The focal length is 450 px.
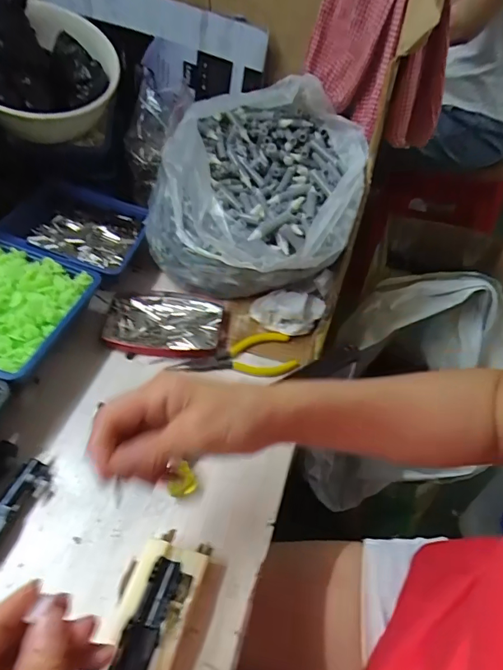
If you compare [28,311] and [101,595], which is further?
[28,311]

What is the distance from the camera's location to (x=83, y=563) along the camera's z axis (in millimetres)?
327

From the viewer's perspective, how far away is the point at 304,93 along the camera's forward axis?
49.1 centimetres

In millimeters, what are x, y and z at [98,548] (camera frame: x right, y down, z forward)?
(-114, 160, 335)

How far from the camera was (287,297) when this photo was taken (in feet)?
1.575

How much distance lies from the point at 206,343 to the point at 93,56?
360mm

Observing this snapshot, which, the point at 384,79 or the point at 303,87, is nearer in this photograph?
the point at 384,79

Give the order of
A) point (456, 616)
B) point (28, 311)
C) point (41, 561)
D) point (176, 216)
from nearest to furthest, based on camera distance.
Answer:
1. point (456, 616)
2. point (41, 561)
3. point (28, 311)
4. point (176, 216)

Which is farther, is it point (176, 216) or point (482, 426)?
point (176, 216)

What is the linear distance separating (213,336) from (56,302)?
0.156 metres

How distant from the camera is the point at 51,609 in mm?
211

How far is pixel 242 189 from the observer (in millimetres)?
481

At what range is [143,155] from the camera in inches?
21.76

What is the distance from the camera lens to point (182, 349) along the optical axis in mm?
460

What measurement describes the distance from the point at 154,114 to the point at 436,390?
0.435 m

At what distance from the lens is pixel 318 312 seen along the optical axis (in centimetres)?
47.7

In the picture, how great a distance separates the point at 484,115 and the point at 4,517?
1.160 metres

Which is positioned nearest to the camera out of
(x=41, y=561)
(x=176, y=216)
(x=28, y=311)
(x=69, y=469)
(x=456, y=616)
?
(x=456, y=616)

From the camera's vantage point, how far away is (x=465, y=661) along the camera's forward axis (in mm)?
260

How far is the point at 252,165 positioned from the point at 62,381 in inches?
11.96

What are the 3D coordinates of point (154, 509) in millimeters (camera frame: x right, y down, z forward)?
(-77, 139, 357)

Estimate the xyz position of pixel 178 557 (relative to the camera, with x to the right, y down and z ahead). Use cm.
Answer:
(-5.1, 15.7, 31.6)

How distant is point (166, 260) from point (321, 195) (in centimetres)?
18.2
